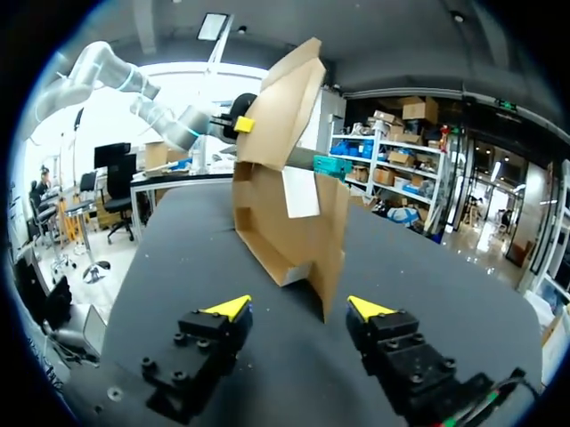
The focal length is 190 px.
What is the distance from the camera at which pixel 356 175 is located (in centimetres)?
310.9

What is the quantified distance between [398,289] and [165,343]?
29.7 centimetres

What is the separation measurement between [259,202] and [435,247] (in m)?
0.463

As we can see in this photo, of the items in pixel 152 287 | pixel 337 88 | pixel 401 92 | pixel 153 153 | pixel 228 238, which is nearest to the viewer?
pixel 152 287

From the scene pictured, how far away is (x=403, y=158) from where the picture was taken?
220.9cm

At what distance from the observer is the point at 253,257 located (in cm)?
28.1

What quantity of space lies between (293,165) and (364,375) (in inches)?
86.25

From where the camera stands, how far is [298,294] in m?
0.217

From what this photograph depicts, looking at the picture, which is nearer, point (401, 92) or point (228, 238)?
point (228, 238)

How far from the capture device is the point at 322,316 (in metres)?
0.185

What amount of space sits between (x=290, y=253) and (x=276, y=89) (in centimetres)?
24.2

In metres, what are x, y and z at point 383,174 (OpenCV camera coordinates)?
(1.328, -0.822, 2.593)

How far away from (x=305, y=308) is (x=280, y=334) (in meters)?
0.047

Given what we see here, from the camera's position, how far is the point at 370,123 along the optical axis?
284.4cm

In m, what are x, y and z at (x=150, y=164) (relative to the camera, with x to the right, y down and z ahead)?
(-1.401, -0.607, 1.286)

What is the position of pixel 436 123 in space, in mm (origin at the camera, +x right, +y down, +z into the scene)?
(2051, -1543, 1844)

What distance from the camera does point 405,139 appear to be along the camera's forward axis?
84.02 inches

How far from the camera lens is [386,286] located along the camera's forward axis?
242 millimetres

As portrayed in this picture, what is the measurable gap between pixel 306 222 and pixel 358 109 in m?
4.250

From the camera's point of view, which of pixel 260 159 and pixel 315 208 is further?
pixel 260 159

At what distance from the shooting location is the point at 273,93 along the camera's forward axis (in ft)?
0.702

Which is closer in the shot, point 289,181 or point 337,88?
point 289,181

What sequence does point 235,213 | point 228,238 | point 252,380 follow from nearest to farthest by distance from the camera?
point 252,380 < point 228,238 < point 235,213
